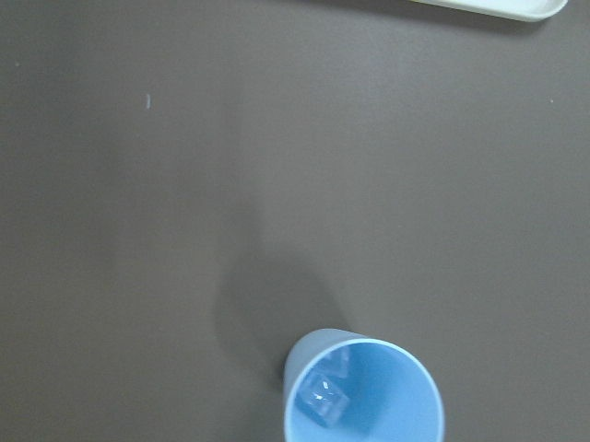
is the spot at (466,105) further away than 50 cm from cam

No

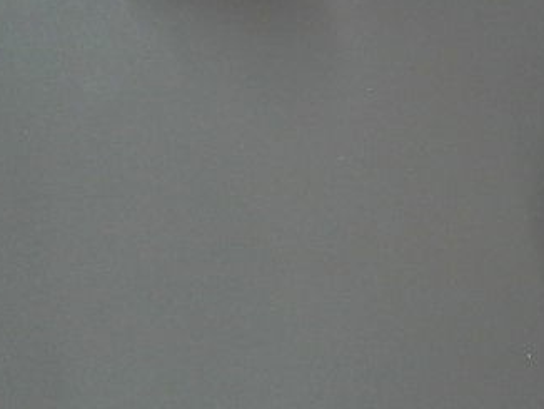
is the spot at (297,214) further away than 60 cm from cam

No

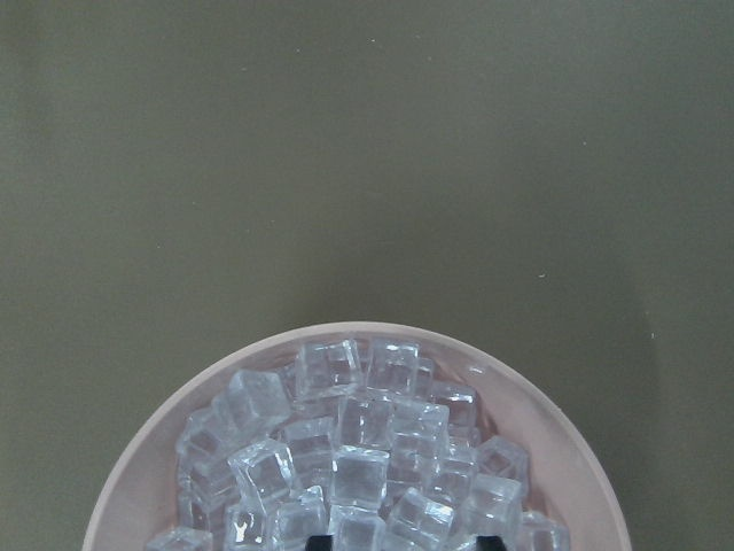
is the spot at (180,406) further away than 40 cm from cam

No

